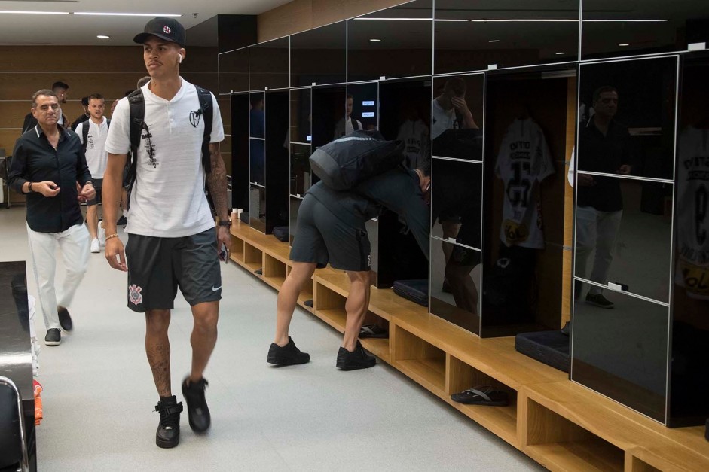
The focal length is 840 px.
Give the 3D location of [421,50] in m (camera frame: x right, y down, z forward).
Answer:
(0.37, -1.02, 4.65)

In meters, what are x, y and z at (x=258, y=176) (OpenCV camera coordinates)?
(-0.93, -0.58, 8.18)

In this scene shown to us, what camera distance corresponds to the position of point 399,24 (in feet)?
16.2

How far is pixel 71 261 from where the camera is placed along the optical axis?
540 centimetres

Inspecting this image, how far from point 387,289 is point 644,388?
8.58 ft

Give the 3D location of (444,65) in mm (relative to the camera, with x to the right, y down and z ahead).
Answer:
(467, -891, 4398)

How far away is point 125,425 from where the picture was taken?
387cm

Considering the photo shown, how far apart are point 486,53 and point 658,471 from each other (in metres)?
2.03

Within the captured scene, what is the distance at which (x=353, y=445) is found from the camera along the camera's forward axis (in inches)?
143

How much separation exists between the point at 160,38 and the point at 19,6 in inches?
258

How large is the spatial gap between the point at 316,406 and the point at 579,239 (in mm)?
1560

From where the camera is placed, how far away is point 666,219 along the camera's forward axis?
113 inches

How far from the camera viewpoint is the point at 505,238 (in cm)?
419

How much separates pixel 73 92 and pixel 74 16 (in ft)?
17.1

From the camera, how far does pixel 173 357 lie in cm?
500

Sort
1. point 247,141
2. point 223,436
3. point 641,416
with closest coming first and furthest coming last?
point 641,416
point 223,436
point 247,141

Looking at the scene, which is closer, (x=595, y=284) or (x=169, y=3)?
(x=595, y=284)

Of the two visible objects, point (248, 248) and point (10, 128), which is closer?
point (248, 248)

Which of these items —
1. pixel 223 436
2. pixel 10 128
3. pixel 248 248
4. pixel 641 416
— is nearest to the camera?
pixel 641 416

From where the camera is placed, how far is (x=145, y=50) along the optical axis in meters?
3.48

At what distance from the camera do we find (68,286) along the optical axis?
5539 millimetres

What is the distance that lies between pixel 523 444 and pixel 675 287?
93cm

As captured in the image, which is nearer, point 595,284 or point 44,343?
point 595,284
